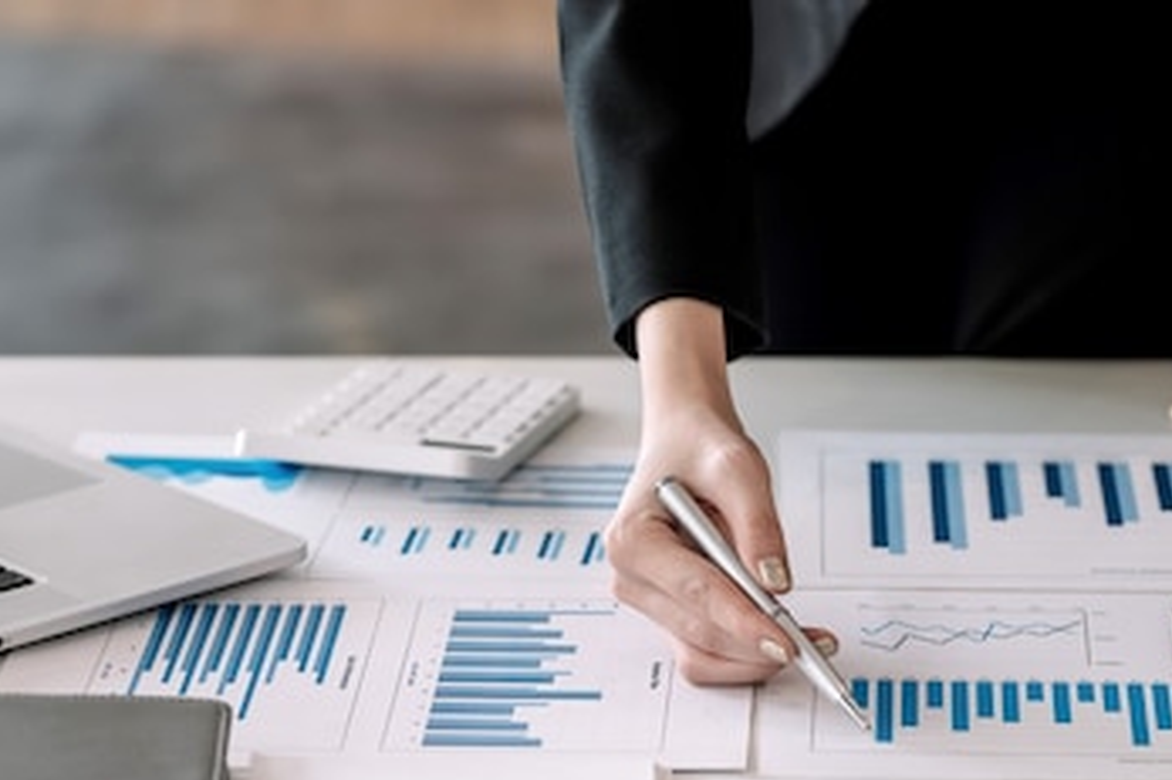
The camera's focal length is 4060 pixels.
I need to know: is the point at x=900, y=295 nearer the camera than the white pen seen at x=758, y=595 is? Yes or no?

no

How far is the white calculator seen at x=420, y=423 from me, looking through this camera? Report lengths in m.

approx. 1.69 m

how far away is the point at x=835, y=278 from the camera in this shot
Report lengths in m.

approx. 1.90 m

